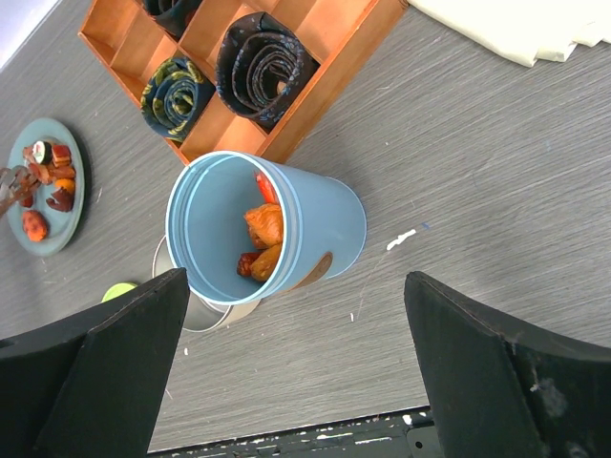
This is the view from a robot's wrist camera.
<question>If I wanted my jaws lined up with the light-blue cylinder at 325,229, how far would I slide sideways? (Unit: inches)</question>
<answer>right: 0.8 inches</answer>
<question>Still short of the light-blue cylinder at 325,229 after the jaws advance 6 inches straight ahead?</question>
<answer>nope</answer>
